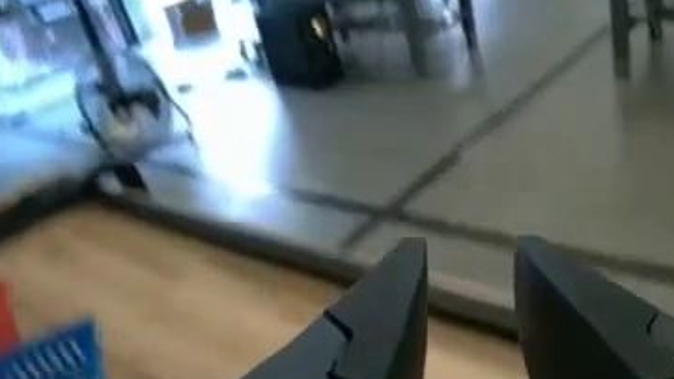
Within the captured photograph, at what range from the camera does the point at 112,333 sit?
524 millimetres

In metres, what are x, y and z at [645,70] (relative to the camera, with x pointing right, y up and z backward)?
(1.491, 0.580, -2.760)

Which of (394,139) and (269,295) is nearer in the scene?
(269,295)

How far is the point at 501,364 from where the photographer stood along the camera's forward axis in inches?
14.85

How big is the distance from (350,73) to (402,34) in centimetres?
42.2

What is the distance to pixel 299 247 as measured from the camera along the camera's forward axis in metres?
0.537

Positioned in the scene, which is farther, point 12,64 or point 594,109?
point 12,64

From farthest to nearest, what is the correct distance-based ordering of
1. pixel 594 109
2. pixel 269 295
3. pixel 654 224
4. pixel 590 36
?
pixel 590 36, pixel 594 109, pixel 654 224, pixel 269 295

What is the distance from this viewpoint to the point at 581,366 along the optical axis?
0.072 m

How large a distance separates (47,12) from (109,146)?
1482 mm

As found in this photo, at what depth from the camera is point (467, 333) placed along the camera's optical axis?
1.349ft

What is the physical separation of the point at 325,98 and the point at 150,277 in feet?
9.605

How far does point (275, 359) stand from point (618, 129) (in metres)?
2.543

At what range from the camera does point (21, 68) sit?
176.48 inches

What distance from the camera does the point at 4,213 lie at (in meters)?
0.773

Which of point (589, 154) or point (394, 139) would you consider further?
point (394, 139)

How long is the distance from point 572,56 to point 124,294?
10.005 ft

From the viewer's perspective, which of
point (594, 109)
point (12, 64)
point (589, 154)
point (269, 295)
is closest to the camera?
point (269, 295)

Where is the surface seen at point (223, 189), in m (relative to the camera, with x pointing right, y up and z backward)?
(-0.477, 0.002, -2.717)

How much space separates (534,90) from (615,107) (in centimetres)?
45.8

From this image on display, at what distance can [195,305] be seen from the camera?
1.735 feet

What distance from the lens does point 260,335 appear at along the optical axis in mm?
471

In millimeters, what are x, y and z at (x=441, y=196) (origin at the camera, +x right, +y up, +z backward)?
(387, -27, -2216)
